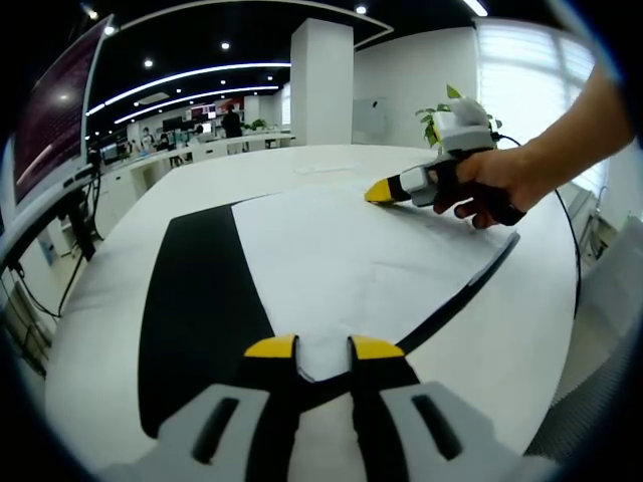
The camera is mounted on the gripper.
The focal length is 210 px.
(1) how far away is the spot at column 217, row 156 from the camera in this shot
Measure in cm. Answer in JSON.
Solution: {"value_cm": 190.1}
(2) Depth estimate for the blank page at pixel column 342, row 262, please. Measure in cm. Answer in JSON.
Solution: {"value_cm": 18.6}
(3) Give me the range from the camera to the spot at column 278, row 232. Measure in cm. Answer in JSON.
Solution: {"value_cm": 23.7}
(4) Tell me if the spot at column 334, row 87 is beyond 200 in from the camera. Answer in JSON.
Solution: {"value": false}
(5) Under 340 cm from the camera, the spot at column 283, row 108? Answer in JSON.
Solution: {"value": false}
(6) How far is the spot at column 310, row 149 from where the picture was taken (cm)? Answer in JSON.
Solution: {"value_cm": 91.7}
